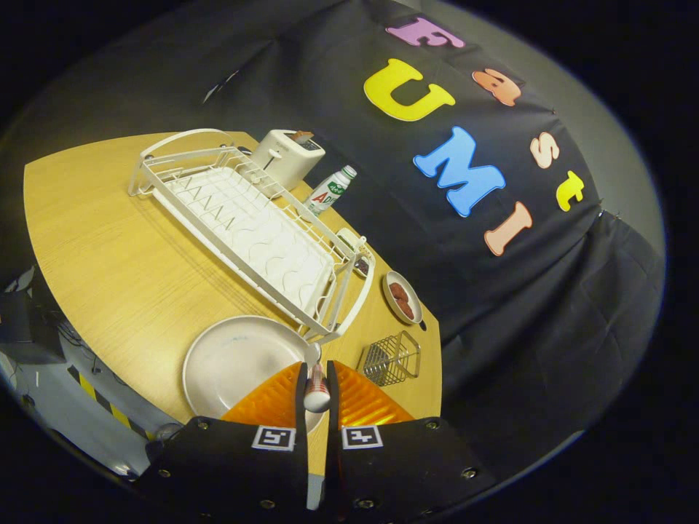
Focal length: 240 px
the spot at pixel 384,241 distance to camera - 102.5 centimetres
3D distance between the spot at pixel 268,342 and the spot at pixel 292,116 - 92.1 centimetres
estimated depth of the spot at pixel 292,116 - 75.8 centimetres
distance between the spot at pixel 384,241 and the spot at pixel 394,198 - 22.1 centimetres
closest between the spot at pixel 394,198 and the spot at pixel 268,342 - The spot at pixel 268,342
